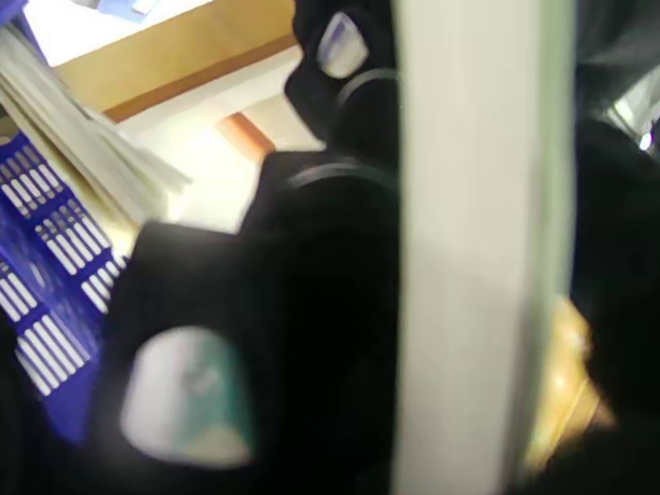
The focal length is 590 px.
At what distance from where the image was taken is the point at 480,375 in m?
0.064

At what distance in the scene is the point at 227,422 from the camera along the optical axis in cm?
6.1

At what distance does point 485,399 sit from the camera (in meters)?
0.064

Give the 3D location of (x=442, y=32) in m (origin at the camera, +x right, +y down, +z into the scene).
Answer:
(0.010, -0.020, 0.058)

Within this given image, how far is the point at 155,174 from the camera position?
16.6cm

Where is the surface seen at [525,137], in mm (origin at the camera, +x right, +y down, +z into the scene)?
(17, -10, 60)

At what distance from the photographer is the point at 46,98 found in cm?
15.9

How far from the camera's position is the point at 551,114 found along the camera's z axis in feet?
0.197

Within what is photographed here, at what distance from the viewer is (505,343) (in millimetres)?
63

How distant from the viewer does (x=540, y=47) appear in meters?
0.058

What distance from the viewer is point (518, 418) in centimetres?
6.3
